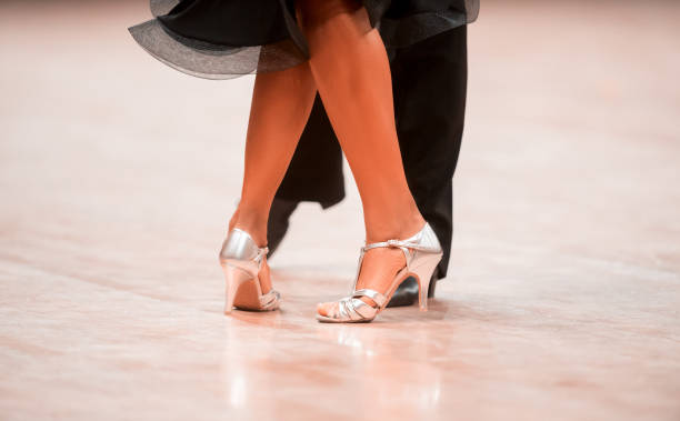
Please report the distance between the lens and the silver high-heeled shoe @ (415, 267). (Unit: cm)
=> 226
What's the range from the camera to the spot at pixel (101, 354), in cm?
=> 198
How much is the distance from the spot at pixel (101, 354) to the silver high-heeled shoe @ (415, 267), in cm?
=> 55
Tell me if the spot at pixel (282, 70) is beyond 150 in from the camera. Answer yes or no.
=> No
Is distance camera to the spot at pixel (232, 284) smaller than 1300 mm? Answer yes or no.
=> No
